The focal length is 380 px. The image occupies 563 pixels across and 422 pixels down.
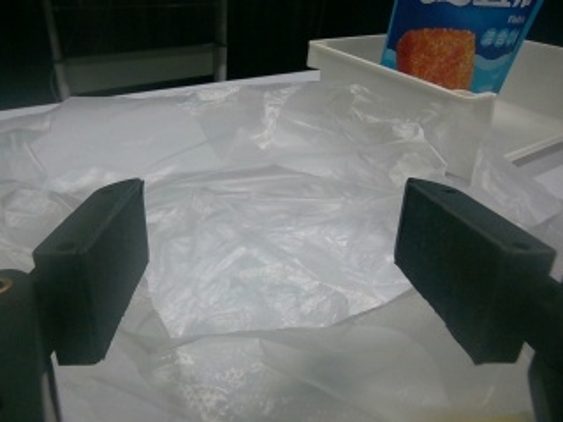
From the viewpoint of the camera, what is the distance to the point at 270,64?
6.822 feet

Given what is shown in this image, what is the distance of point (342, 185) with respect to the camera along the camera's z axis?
1.023 feet

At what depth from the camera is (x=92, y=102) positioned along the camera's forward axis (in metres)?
0.210

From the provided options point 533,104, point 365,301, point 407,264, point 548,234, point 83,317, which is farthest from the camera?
point 533,104

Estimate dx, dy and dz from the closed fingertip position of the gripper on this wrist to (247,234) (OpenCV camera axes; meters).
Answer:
(-0.023, 0.014, 0.149)

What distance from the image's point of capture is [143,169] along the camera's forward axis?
233 millimetres

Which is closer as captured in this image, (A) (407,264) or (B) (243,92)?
(A) (407,264)

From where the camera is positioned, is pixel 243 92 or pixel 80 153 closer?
pixel 80 153

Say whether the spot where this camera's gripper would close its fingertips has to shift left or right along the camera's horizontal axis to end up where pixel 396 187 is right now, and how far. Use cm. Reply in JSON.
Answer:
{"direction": "right", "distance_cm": 8.2}

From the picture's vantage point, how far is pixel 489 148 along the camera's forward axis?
0.260m

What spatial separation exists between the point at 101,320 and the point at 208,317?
0.130m

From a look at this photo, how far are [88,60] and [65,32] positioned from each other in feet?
0.463

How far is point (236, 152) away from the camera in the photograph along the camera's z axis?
25.4 centimetres

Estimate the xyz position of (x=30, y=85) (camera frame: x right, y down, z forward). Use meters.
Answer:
(-1.065, -0.536, 1.523)

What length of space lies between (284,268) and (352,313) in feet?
0.162

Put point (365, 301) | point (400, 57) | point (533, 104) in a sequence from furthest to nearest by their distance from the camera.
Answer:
point (533, 104), point (400, 57), point (365, 301)

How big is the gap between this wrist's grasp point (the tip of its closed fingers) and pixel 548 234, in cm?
12.6

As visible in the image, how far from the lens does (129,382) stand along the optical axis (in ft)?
0.525

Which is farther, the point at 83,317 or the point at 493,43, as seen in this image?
the point at 493,43

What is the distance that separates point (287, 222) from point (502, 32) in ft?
0.930

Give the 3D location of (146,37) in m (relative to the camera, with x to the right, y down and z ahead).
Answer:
(-0.642, -0.827, 1.763)

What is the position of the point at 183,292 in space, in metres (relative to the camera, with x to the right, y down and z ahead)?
(-0.055, 0.046, 0.212)

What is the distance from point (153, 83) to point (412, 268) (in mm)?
1934

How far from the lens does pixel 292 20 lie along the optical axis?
2.022 metres

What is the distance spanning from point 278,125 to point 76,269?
0.707ft

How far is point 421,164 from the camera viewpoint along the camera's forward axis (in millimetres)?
262

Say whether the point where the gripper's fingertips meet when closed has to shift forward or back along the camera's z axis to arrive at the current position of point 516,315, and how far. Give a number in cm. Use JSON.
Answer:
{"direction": "back", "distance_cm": 3.2}
